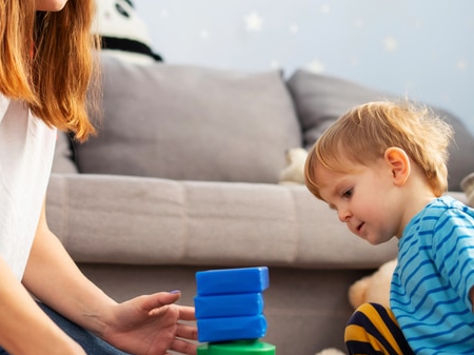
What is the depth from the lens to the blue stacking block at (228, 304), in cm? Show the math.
Edges: (194, 308), (263, 304)
Physical span across the line of sight ≈ 7.9 cm
Span in pixels = √((263 - 194)² + (308 - 304)²) = 69 px
Focal length ≈ 960 px
Distance = focal length × physical span / span in pixels = 960 × 7.9 / 69 = 109.9 cm
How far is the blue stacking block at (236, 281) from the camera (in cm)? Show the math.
Edges: (196, 284), (268, 279)
Physical span across the line of sight ≈ 8.3 cm
Span in pixels = √((268 - 196)² + (284 - 279)²) = 72 px
Distance = focal length × physical span / span in pixels = 960 × 8.3 / 72 = 110.7 cm
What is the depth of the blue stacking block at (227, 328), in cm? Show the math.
Edges: (196, 331), (267, 326)
Physical span across the line of sight ≈ 8.1 cm
Span in pixels = √((267 - 196)² + (331 - 326)²) = 71 px
Distance = focal length × physical span / span in pixels = 960 × 8.1 / 71 = 109.5 cm
